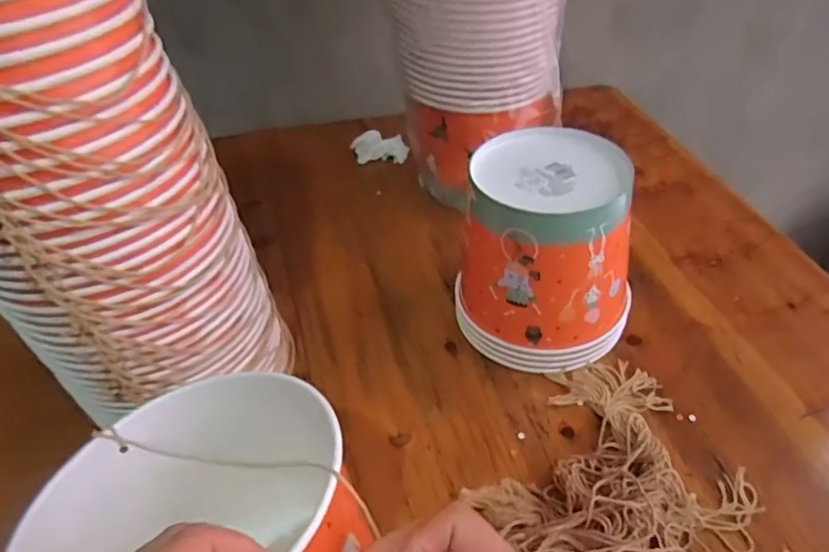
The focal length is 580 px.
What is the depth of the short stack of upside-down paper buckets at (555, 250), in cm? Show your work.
Edges: (543, 127), (543, 374)
Physical span ≈ 21.7 cm
Span in the image = 374 - 127 = 247 px
Distance from the camera = focal length · physical span / span in the image = 580 · 21.7 / 247 = 51.0 cm
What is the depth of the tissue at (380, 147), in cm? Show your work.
Edges: (350, 148), (409, 147)
Physical span ≈ 7.7 cm
Span in the image = √((409 - 350)² + (148 - 147)²) = 59 px
Distance from the camera = focal length · physical span / span in the image = 580 · 7.7 / 59 = 75.7 cm
